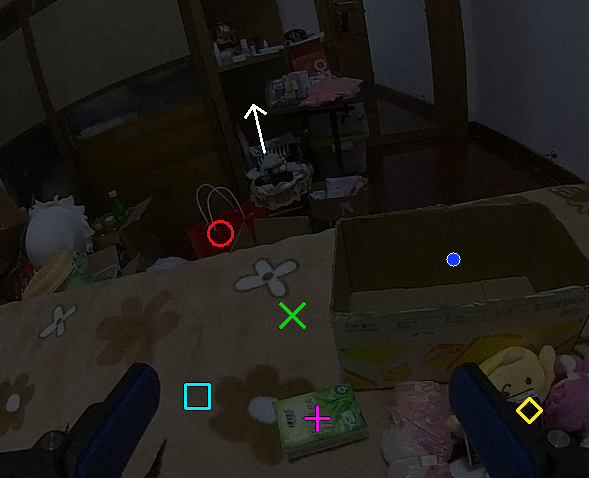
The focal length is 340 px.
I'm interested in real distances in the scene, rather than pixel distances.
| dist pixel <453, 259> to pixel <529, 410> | 211 millimeters |
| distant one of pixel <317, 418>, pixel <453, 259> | pixel <453, 259> |
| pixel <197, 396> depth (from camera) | 337 millimeters |
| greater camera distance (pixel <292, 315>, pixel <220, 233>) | pixel <220, 233> |
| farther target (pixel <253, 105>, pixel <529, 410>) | pixel <253, 105> |
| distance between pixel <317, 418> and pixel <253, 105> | 1456 millimeters |
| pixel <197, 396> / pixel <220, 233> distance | 656 millimeters |
